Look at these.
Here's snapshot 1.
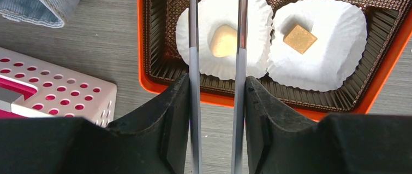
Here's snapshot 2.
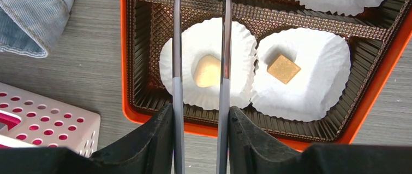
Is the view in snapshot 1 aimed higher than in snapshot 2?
no
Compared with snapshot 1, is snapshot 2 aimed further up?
yes
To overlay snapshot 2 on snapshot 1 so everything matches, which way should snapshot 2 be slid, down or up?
up
